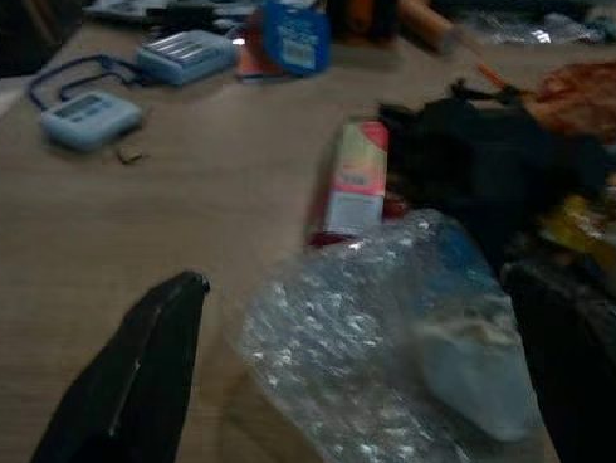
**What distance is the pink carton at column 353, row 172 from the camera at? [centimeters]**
31.1 centimeters

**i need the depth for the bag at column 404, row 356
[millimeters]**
215 millimeters

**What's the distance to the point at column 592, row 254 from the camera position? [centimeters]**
27.2 centimeters

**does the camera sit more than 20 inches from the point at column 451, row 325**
no

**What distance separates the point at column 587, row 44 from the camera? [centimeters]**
60.2 centimeters

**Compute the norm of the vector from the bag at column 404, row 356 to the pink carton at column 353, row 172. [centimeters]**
12.9 centimeters

